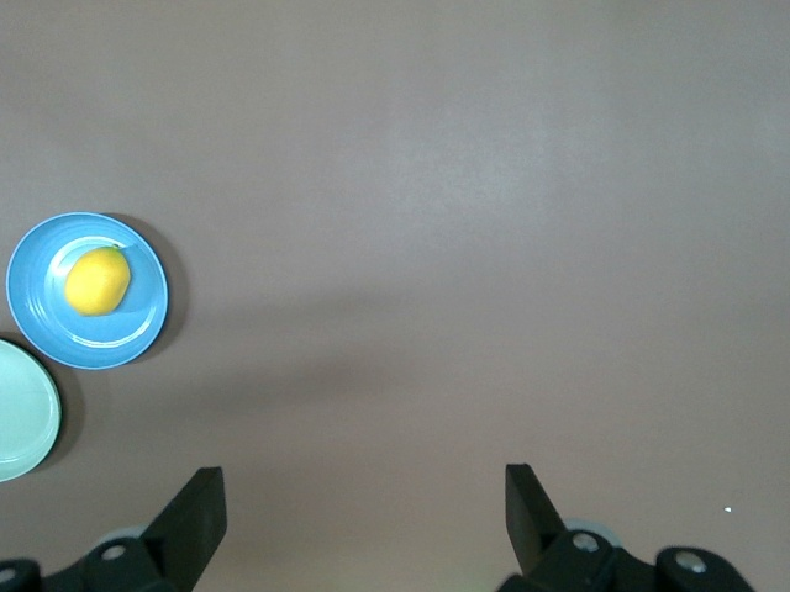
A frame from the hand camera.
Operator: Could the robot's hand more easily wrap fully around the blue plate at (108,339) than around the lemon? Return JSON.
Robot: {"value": "no"}
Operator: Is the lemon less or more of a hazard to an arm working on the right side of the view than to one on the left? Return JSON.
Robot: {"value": "less"}
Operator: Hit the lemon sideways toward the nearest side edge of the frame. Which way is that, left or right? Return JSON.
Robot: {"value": "left"}
